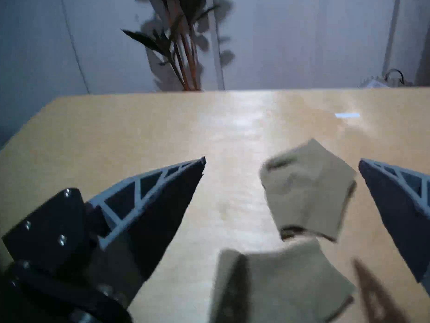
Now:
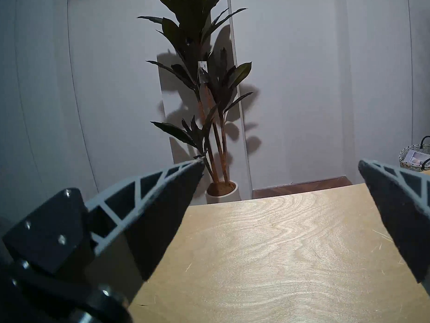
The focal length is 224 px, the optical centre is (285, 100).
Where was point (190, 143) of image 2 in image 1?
[158, 50]
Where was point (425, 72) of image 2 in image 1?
[415, 3]
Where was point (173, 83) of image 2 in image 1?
out of view
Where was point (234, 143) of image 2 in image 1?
[204, 54]
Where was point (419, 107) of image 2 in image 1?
[401, 39]
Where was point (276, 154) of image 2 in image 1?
[248, 69]
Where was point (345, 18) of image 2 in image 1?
out of view
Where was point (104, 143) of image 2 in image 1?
[90, 51]
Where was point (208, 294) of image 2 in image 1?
[66, 146]
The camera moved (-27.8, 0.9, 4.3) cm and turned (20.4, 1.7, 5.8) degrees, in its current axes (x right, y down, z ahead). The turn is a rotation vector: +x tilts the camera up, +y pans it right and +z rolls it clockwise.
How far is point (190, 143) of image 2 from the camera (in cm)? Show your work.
Match in image 1: (158, 50)
Lens distortion: too large to triangulate
Depth ≈ 128.5 cm
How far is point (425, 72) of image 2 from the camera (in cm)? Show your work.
Match in image 1: (415, 3)
Lens distortion: too large to triangulate
Depth ≈ 186.4 cm
